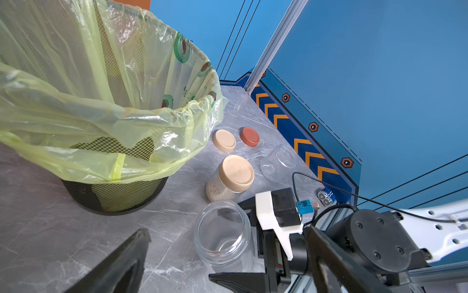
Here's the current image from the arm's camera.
Would nudging the camera leftward bring the bagged bin at x=124, y=98 closer to the middle of the view? Format: JSON -> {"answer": "yes"}
Relative to the bagged bin at x=124, y=98, is steering to the left a move away from or toward it? Format: JSON -> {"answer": "toward"}
